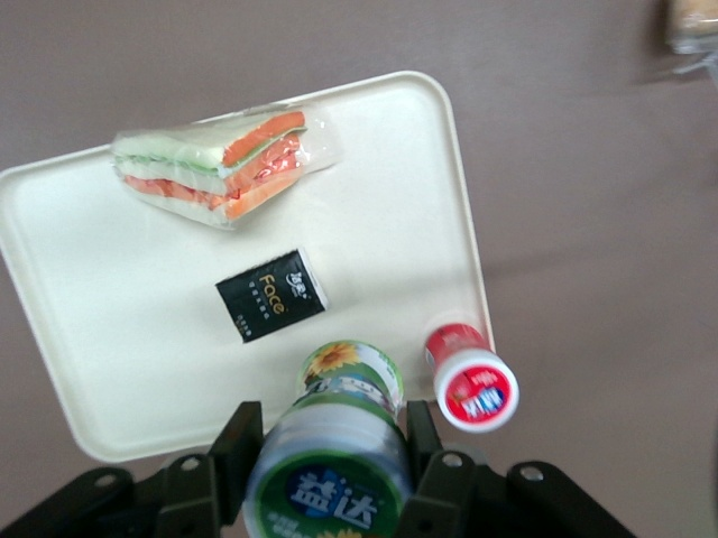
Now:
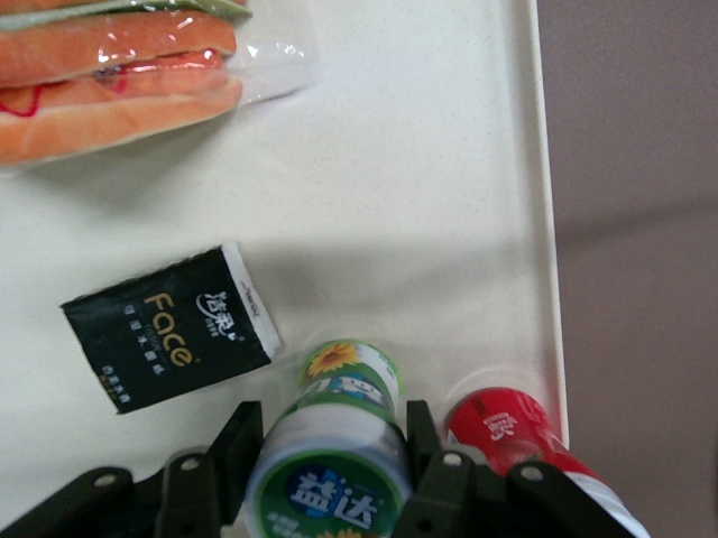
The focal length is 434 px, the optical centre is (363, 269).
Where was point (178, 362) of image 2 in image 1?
[277, 311]
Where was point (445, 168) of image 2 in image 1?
[413, 201]
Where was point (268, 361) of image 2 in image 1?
[323, 309]
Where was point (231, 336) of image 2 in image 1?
[304, 296]
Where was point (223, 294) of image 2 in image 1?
[300, 273]
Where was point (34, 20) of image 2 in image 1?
[242, 164]
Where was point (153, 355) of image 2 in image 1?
[264, 308]
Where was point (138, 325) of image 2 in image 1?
[256, 292]
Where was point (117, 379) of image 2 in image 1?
[245, 322]
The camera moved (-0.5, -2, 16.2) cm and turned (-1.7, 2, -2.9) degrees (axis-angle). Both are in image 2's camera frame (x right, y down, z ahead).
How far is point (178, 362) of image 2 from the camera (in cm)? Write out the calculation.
Match in image 1: (277, 311)
Lens distortion: small
With the camera's turn undone = (277, 311) rotated by (1.7, -2, 2.9) degrees = (260, 294)
Parallax in x = 260 − 178 = 82 px
Pixels from centre = 260 − 363 = -103 px
Depth = (focal length × move right − pixels from centre × move ahead) / parallax = (434 × (-0.5) − (-103) × 16.2) / 82 = (-217 − (-1668.6)) / 82 = 1451.6 / 82 = 17.7 cm
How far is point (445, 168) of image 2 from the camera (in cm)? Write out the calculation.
Match in image 1: (413, 201)
Lens distortion: small
With the camera's turn undone = (413, 201) rotated by (1.7, -2, 2.9) degrees = (402, 190)
Parallax in x = 402 − 445 = -43 px
Pixels from centre = 402 − 363 = 39 px
Depth = (focal length × move right − pixels from centre × move ahead) / parallax = (434 × (-0.5) − 39 × 16.2) / (-43) = (-217 − 631.8) / (-43) = -848.8 / (-43) = 19.7 cm
